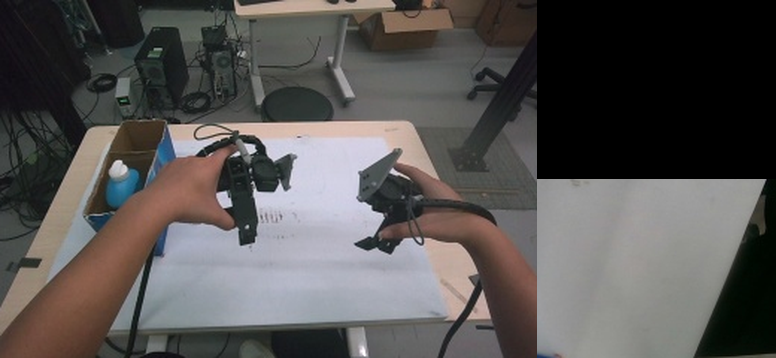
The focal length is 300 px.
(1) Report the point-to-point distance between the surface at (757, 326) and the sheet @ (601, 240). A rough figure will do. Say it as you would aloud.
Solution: Thirty-six centimetres.
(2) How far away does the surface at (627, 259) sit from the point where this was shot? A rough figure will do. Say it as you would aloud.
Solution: Twenty-eight centimetres.
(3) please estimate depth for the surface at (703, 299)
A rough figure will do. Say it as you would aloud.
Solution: Thirty-one centimetres.
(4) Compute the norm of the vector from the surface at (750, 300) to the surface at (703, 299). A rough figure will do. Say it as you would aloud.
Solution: Twenty-five centimetres.
